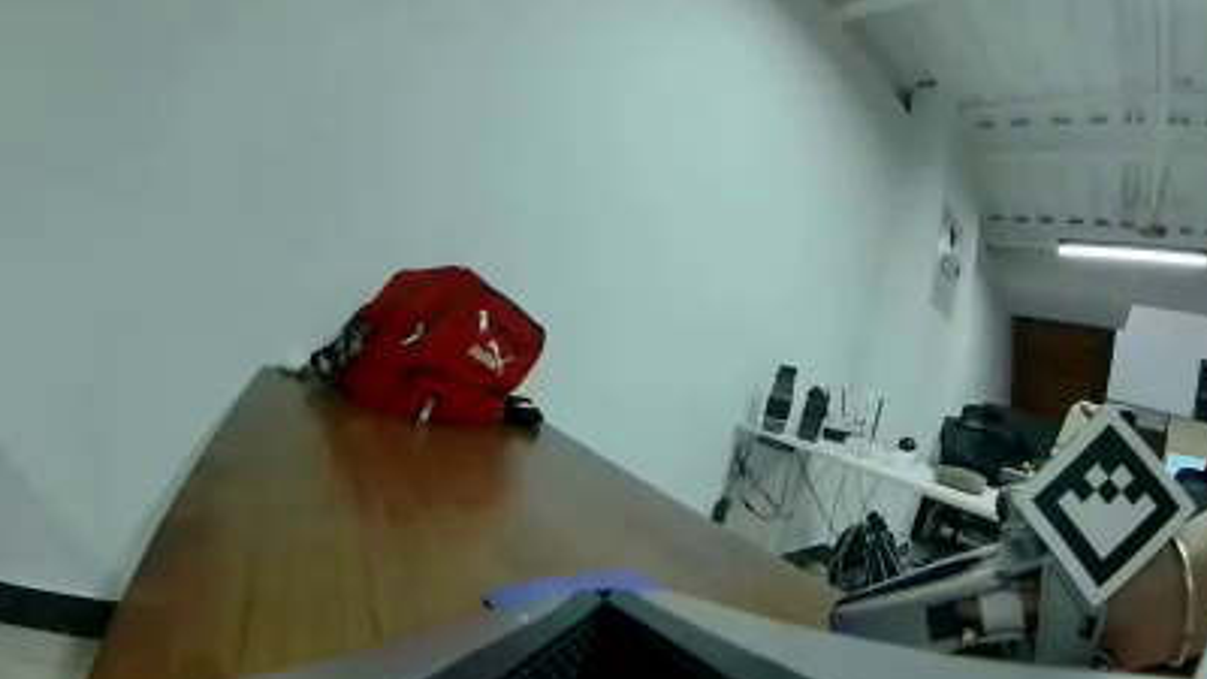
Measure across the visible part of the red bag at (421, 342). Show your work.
True size ≈ 31.8 cm
Edges: (370, 304), (505, 405)
Size in pixels = sqrt((505 - 370)^2 + (405 - 304)^2) = 169 px
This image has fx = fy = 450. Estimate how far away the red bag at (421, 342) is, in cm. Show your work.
Depth = focal length * true size / size in pixels = 450 * 31.8 / 169 = 84.7 cm
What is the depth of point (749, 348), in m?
1.590
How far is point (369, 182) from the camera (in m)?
0.864
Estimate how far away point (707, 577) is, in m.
0.415
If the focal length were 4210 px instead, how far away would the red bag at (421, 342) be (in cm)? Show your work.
Depth = focal length * true size / size in pixels = 4210 * 31.8 / 169 = 792.2 cm
